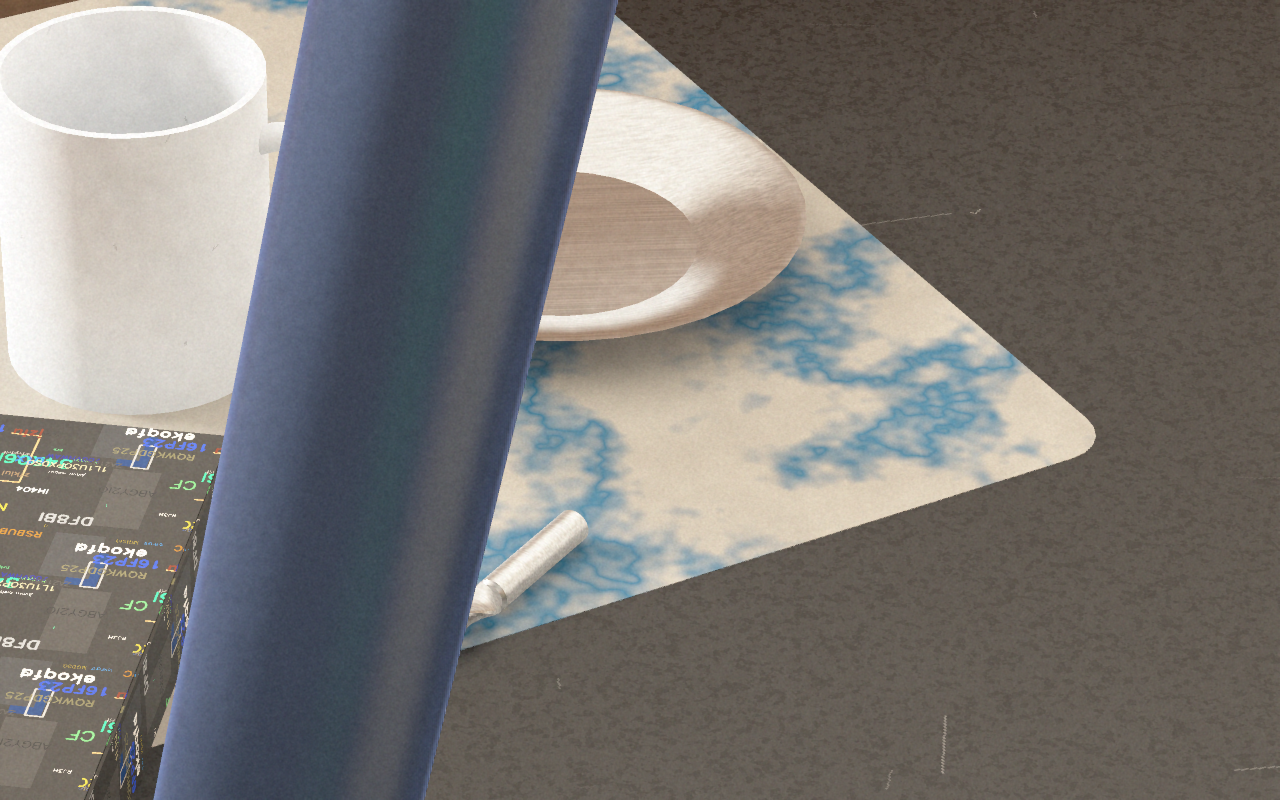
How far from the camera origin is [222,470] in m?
0.766

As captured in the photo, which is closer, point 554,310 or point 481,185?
point 481,185

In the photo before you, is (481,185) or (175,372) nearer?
(481,185)

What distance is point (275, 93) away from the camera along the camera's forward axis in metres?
1.682

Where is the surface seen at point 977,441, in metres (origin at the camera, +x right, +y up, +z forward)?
(0.113, -0.014, 1.492)

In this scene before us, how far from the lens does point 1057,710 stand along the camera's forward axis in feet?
4.488

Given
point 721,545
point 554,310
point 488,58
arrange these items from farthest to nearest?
1. point 554,310
2. point 721,545
3. point 488,58

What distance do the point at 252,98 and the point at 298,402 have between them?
2.413ft

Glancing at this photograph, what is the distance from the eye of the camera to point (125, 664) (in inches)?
51.88

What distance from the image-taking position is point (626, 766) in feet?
4.396

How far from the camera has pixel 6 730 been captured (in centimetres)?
129.0

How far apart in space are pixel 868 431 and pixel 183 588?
256 millimetres

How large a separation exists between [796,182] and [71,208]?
28.1 cm

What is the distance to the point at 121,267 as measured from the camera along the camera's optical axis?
146.4 cm

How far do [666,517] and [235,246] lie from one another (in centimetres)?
17.1

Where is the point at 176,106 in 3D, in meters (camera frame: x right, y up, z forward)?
(-0.159, 0.101, 1.529)

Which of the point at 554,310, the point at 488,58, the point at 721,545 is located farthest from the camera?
the point at 554,310

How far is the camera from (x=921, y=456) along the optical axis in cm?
148.4

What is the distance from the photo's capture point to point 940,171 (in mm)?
1644

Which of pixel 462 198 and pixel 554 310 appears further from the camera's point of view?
pixel 554 310

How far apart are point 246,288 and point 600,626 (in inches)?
7.34

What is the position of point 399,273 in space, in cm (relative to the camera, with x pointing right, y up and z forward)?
(-3.9, 2.0, 71.6)

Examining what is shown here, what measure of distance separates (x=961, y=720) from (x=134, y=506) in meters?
0.264
